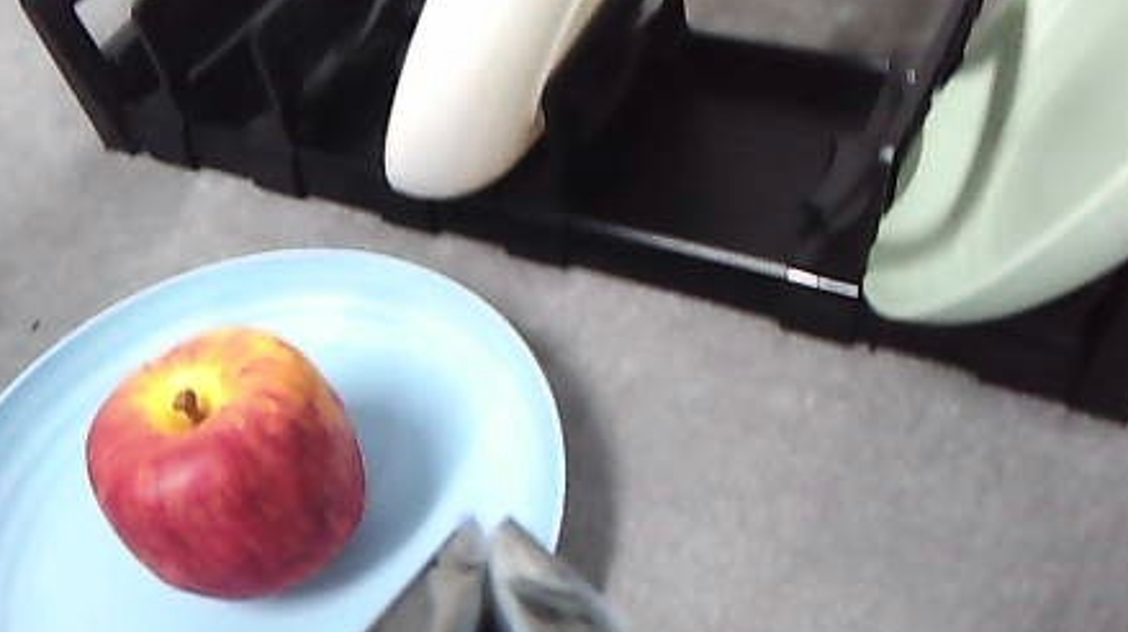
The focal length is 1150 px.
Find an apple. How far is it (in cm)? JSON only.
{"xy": [224, 466], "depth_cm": 29.5}
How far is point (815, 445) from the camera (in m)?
0.344
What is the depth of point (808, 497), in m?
0.334
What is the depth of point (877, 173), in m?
0.315
